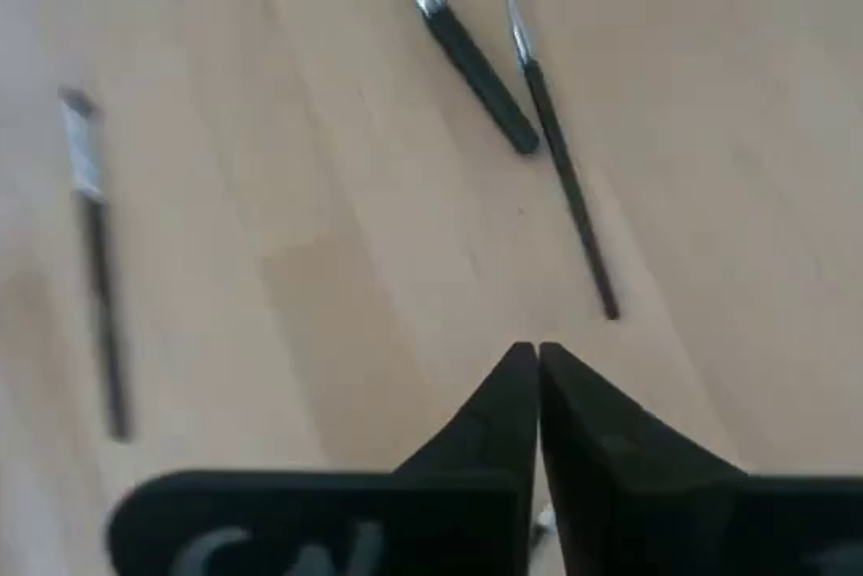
Move the end effector until it points at the thin brush near (79,106) — how far in each direction, sideways and vertical? Measure in m. Answer: Jog 0.195 metres left and 0.051 metres up.
Advance the TCP 0.3 metres along its approach direction: would it remain short of the thin brush near (79,106)? Answer: nope
